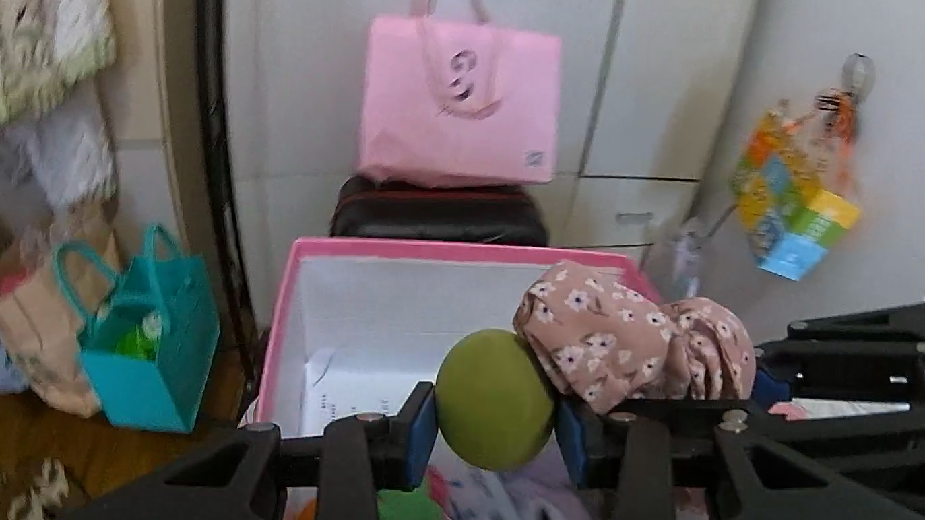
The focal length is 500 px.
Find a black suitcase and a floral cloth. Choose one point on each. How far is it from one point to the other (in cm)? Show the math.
Black suitcase: at (438, 215), depth ≈ 78.9 cm
Floral cloth: at (620, 333), depth ≈ 12.0 cm
Gap in the image plane ≈ 15.9 cm
Depth gap = 78.9 - 12.0 = 66.9 cm
Straight-line distance = √(gap in the image plane² + depth gap²) = √(15.9² + 66.9²) = 68.8 cm
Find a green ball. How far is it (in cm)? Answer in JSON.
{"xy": [494, 400], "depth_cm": 12.4}
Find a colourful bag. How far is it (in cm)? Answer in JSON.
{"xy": [795, 212], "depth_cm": 73.0}
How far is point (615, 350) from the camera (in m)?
0.12
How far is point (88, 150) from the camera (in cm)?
72.9
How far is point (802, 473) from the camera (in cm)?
6.8
